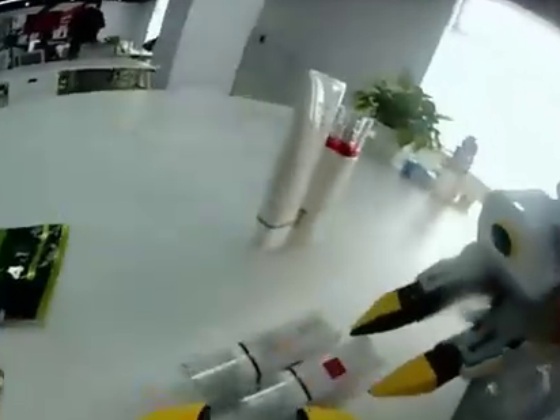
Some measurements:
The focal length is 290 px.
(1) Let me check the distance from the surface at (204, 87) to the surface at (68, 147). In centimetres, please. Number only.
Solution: 242.1
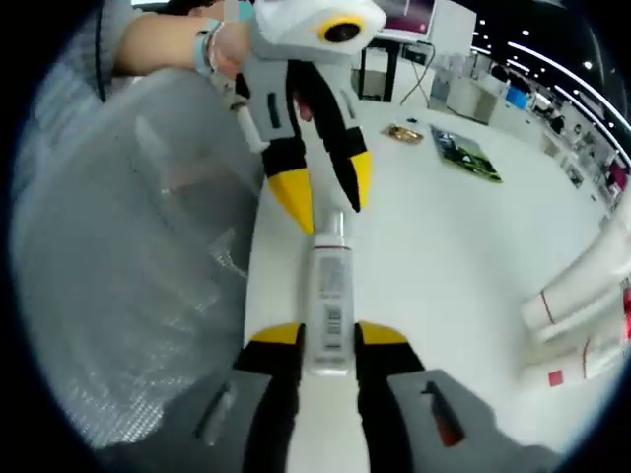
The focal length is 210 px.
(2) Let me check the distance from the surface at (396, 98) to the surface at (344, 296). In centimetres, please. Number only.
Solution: 209.5
